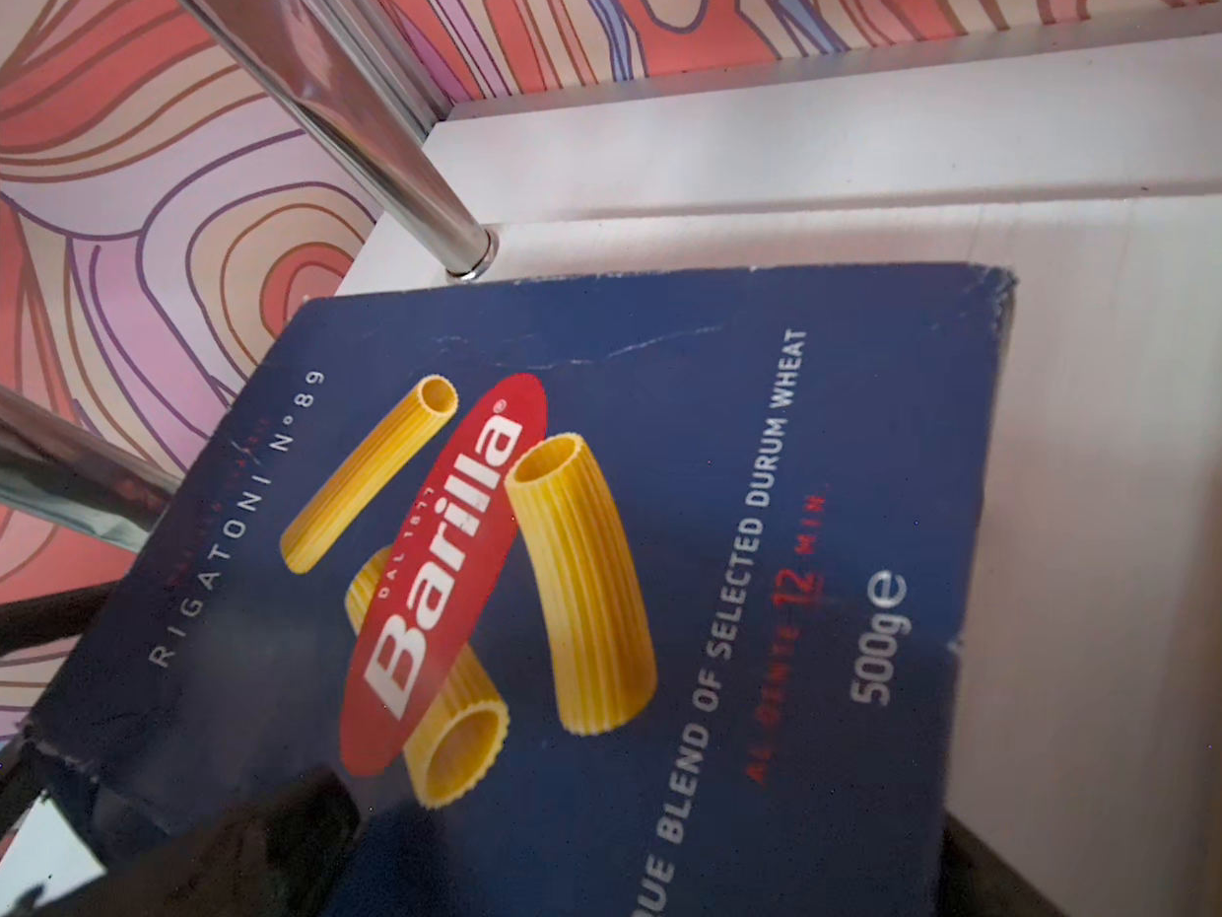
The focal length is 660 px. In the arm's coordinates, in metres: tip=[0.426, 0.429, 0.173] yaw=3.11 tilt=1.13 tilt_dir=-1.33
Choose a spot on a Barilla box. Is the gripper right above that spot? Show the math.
Barilla box: at (556, 564)
Spot straight below the gripper: (572, 838)
Gap right in the image ~ -0.004 m
Gap up in the image ~ 0.042 m
Image right, in the arm's axes = (cos(yaw), sin(yaw)) = (cos(3.11), sin(3.11)) = (-1.000, 0.032)
Image up, in the arm's axes = (-sin(yaw), cos(yaw)) = (-0.032, -1.000)
Move = gap right * image right + gap up * image up = -0.004 * (-1.000, 0.032) + 0.042 * (-0.032, -1.000) = (0.003, -0.042) m
Goal = tip + move = (0.426, 0.429) + (0.003, -0.042) = (0.429, 0.387) m
Length of the move = sqrt(0.003**2 + (-0.042)**2) = 0.042 m
Lined up (within 0.02 m)? 0.042 >= 0.02, so no
